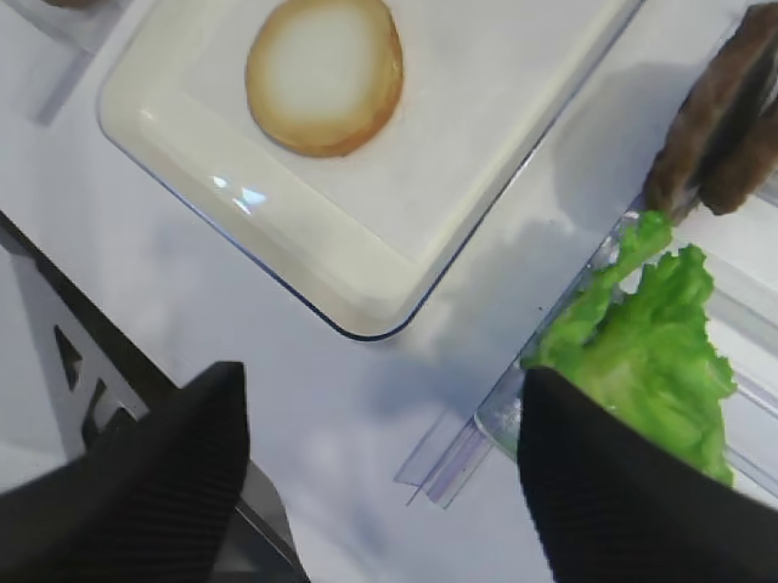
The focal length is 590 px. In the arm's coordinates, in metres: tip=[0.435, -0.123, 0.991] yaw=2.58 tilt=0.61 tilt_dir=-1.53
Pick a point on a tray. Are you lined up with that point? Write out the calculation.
Tray: at (358, 231)
Going straight down, the gripper lands at: (522, 364)
Offset right in the picture ≈ -0.088 m
Offset up in the picture ≈ 0.071 m
Picture right, in the arm's axes = (cos(yaw), sin(yaw)) = (cos(2.58), sin(2.58)) = (-0.846, 0.533)
Picture up, in the arm's axes = (-sin(yaw), cos(yaw)) = (-0.533, -0.846)
Move = offset right · picture right + offset up · picture up = -0.088 · (-0.846, 0.533) + 0.071 · (-0.533, -0.846) = (0.037, -0.107) m
Target = tip + move = (0.435, -0.123) + (0.037, -0.107) = (0.472, -0.230) m
Length of the move = √(0.037² + (-0.107)²) = 0.113 m
Lined up (within 0.02 m)? 0.113 ≥ 0.02, so no
